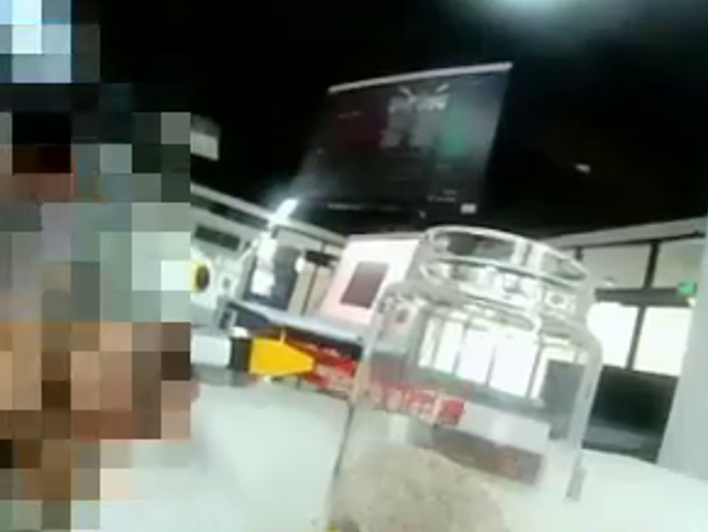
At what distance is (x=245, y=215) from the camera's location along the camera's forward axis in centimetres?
616.8

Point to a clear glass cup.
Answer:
[460,477]

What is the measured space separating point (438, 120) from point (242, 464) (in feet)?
2.91

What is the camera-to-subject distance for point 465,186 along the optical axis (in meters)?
1.00

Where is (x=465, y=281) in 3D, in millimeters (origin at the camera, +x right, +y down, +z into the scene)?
(29, 4, 136)

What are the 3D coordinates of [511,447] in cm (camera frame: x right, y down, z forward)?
(3.8, 4.5, 11.8)

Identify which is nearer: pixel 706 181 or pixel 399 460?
pixel 399 460

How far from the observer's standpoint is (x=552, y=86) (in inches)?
113.42

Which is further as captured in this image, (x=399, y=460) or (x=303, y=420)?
(x=303, y=420)

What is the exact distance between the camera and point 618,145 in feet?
10.24

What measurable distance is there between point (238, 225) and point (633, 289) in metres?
4.41

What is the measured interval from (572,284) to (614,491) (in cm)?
71.3

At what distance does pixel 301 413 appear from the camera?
2.426 feet

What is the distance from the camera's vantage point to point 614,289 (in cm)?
417.8

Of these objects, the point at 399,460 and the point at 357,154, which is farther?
the point at 357,154

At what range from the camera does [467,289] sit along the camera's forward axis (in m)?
0.13

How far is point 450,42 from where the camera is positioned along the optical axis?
2858 millimetres

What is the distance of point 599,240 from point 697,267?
1.22m
